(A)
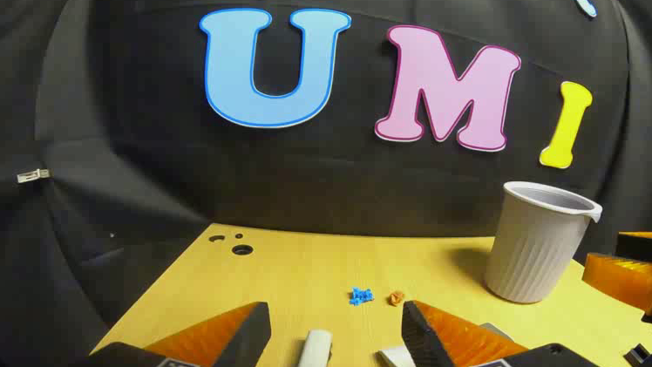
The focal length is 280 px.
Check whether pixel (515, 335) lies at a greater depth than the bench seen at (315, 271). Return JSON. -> {"answer": false}
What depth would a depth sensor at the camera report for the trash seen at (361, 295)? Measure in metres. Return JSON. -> {"answer_m": 0.489}
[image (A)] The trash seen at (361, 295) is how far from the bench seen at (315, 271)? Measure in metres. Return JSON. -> {"answer_m": 0.127}
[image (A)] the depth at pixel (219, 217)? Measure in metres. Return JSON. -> {"answer_m": 0.729}
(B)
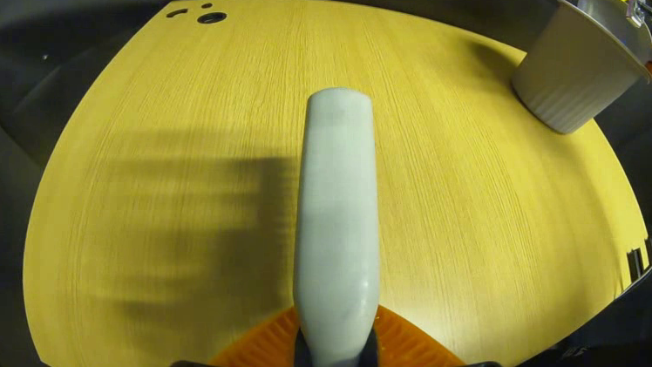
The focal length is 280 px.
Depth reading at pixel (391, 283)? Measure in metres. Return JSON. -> {"answer_m": 0.221}
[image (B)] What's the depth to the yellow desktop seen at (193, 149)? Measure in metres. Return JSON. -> {"answer_m": 0.257}
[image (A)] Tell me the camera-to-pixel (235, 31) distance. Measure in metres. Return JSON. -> {"answer_m": 0.512}
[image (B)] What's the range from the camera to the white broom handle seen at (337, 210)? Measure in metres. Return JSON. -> {"answer_m": 0.111}
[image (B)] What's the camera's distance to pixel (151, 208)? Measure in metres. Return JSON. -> {"answer_m": 0.219}
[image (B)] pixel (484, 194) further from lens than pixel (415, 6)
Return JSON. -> {"answer": false}
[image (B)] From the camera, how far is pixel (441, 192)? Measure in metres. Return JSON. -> {"answer_m": 0.276}
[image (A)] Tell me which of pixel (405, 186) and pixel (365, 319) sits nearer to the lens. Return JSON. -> {"answer": "pixel (365, 319)"}
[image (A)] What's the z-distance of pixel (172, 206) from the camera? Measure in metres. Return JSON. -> {"answer_m": 0.701}
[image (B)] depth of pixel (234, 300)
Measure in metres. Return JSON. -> {"answer_m": 0.194}
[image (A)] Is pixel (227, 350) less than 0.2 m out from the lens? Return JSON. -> {"answer": true}
